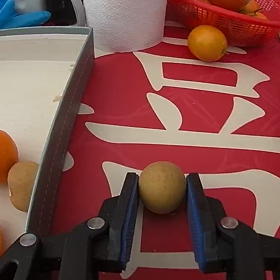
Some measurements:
> Edge to edge, how wide is the round brown longan at column 161, row 191 (centimeters)?
The real-world width of the round brown longan at column 161, row 191 is close to 2.3 cm.
> Given the loose orange at column 206, row 42 and the round brown longan at column 161, row 191, return the one closer to the camera.
Checking the loose orange at column 206, row 42 against the round brown longan at column 161, row 191, the one with less depth is the round brown longan.
> How far is the red worktop at column 240, row 167 from me, looking through this camera (centimeters)?
Seen from the camera, the red worktop at column 240, row 167 lies at a depth of 14.3 cm.
